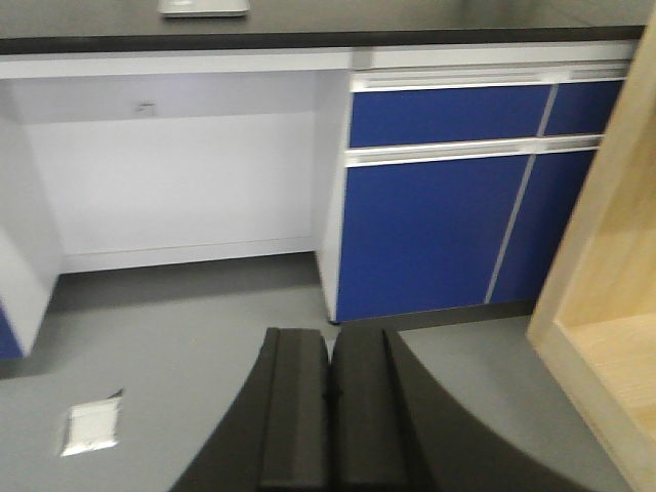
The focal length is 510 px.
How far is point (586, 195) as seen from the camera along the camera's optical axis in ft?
3.288

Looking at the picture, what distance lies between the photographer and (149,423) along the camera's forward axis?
42.57 inches

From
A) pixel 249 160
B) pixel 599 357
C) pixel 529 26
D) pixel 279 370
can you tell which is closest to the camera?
pixel 279 370

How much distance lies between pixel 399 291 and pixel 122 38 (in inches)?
29.93

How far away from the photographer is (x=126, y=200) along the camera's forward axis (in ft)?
4.488

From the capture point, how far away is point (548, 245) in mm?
1166

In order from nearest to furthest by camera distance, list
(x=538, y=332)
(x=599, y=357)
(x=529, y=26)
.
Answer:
(x=529, y=26) → (x=599, y=357) → (x=538, y=332)

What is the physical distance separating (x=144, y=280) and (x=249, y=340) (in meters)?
0.390

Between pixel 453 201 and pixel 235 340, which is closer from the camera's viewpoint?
pixel 453 201

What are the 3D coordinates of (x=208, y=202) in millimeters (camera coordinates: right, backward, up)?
(-334, -1419, 80)

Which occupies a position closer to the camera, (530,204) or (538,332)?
(530,204)

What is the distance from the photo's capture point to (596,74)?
3.120ft

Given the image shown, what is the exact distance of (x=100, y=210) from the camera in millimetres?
1371

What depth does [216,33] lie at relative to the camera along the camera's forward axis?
79.3 centimetres

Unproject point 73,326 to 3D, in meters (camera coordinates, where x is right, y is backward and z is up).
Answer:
(-0.644, -1.294, -0.241)

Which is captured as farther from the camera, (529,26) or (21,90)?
(21,90)

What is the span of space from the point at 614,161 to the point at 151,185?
1.078m

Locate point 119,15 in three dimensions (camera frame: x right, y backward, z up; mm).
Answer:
(-350, -857, 362)

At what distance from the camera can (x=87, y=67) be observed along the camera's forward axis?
0.805m

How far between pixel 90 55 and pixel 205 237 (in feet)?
2.461

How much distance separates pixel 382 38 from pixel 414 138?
202 mm

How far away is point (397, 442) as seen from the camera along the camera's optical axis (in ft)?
0.263

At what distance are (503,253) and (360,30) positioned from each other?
60.8cm
